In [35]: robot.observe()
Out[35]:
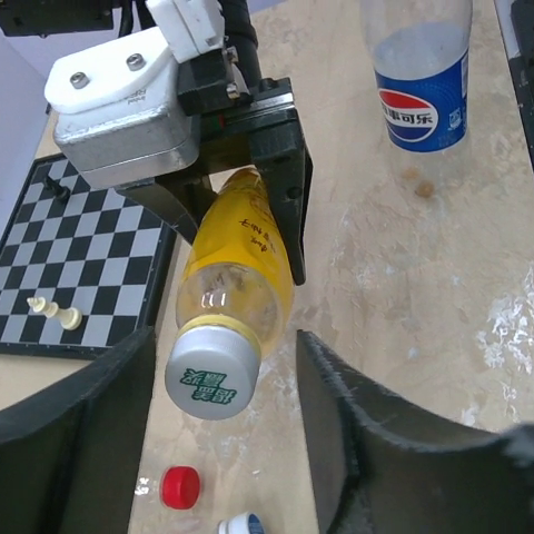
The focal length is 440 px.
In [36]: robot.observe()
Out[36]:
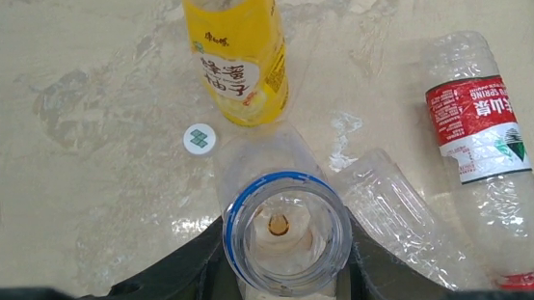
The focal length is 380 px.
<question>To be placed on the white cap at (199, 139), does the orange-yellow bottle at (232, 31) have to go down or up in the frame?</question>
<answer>Down.</answer>
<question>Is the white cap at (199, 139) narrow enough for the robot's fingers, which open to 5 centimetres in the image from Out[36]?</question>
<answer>Yes.</answer>
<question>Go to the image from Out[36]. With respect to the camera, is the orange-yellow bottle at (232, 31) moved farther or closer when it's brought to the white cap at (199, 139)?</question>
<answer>Farther.</answer>
